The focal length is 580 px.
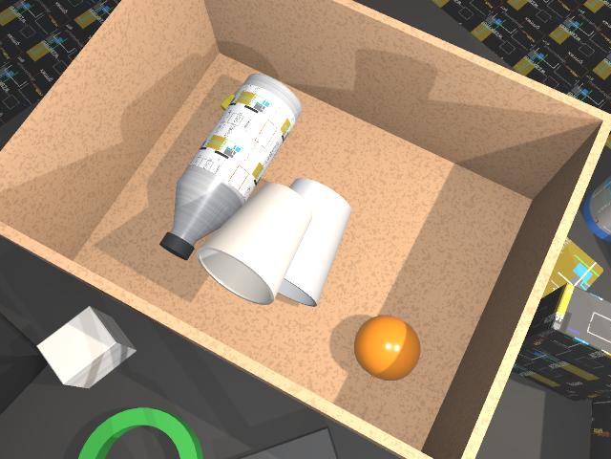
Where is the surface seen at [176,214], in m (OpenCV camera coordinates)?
(-0.122, -0.014, 0.553)

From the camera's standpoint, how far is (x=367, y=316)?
1.839 ft

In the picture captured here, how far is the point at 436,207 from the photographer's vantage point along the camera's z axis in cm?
59.4

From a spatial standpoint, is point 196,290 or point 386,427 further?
point 196,290

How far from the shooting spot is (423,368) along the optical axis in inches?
21.33

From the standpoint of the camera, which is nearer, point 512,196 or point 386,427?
point 386,427

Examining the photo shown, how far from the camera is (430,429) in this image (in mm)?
524

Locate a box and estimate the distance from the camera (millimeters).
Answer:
(600, 349), 369 millimeters

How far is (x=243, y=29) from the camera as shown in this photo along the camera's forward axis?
593 mm

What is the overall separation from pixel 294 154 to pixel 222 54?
15.1 centimetres

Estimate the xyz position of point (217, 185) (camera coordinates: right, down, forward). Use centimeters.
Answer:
(-8.2, -4.1, 54.2)

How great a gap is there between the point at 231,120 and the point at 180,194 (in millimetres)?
86

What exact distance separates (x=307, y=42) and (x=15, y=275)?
0.369 m

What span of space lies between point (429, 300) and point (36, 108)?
1.252ft

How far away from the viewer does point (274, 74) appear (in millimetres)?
642

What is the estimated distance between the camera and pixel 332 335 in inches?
21.89

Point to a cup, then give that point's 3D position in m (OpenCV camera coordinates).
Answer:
[258, 244], at (-0.035, 0.011, 0.429)

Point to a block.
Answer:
(86, 348)

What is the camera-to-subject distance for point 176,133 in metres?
0.634
